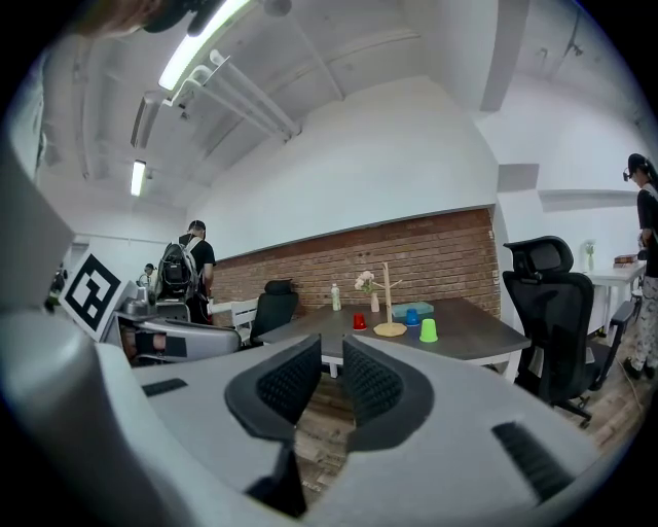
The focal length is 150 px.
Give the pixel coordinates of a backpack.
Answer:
[184, 269]

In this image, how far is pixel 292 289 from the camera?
5.509 feet

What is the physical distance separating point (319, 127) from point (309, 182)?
75.4 cm

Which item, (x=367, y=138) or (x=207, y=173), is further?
(x=207, y=173)

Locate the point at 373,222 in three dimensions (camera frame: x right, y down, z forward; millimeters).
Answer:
(348, -281, 1190)

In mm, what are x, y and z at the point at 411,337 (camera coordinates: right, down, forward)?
(353, 341, 581)

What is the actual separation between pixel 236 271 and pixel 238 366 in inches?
100.83

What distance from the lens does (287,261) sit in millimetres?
1733

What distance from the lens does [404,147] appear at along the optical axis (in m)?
1.074

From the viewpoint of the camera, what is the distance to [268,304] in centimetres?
150.8

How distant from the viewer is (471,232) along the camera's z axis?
958 mm

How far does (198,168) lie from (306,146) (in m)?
2.356

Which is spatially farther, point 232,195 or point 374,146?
point 232,195

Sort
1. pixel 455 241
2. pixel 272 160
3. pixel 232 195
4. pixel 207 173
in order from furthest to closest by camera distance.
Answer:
pixel 207 173 > pixel 232 195 > pixel 272 160 > pixel 455 241

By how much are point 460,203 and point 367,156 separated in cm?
85.6

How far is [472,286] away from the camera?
0.939 m

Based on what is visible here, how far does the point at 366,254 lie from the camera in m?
1.339

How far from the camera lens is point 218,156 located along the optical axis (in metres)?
2.060
